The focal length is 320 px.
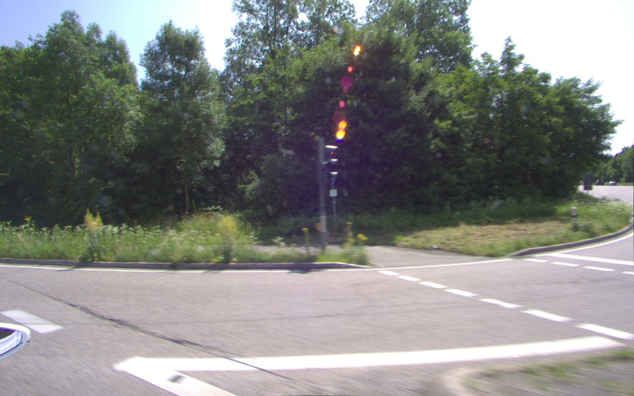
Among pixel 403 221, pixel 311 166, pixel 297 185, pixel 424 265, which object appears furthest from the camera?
pixel 311 166

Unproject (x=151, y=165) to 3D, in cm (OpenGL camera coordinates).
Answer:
(-957, 217, -1870)

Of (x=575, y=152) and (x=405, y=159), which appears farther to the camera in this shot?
(x=575, y=152)

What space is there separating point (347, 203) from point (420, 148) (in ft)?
15.0

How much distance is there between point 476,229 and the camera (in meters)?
14.5

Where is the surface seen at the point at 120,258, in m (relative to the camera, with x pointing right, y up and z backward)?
(-5.18, -1.38, -8.54)

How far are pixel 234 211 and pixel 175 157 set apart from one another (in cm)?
448

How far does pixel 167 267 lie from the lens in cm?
826

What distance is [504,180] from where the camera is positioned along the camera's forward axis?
2212 centimetres

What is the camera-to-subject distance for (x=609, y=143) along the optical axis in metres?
23.0

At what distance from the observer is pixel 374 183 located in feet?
55.9

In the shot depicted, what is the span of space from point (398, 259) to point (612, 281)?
15.1 feet

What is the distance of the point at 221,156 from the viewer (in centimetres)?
1821

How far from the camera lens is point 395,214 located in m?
16.5

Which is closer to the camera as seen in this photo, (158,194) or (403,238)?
(403,238)

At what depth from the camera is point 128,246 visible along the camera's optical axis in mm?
9041

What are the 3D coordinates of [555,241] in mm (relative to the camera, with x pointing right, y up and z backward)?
(7547, -1141, -10266)

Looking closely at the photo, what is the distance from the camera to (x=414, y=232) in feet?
46.7

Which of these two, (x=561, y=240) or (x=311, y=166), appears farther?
(x=311, y=166)

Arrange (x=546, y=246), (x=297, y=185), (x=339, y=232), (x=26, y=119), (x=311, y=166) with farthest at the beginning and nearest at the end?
(x=26, y=119) → (x=311, y=166) → (x=297, y=185) → (x=339, y=232) → (x=546, y=246)

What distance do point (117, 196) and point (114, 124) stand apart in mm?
5279

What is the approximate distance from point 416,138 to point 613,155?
16.4 meters

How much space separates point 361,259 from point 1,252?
34.0 ft
